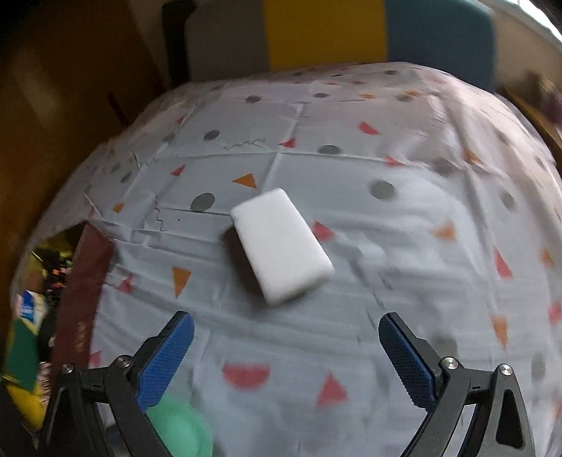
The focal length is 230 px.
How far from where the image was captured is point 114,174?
380mm

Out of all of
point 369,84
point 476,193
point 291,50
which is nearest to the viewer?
point 476,193

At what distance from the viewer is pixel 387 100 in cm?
32.7

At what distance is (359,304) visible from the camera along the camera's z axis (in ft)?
0.543

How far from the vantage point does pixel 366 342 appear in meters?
0.147

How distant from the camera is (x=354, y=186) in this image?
0.238 m

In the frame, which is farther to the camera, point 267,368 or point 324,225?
point 324,225

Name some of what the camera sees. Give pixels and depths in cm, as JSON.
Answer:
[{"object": "green bottle", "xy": [183, 431], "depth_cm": 11.8}, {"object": "sponge", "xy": [281, 245], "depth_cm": 18.6}]

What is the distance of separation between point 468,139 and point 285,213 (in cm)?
29.2

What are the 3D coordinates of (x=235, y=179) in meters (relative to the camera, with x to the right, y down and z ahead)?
(-0.056, -0.061, 0.276)

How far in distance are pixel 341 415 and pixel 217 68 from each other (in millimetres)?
996

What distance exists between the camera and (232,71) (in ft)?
2.283

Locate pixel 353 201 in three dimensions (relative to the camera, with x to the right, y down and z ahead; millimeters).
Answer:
(74, -28, 226)

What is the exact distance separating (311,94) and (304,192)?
299mm

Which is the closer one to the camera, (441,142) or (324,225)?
(324,225)

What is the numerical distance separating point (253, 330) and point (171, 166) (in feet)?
0.949

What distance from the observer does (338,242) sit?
201 mm

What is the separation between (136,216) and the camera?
0.275 m
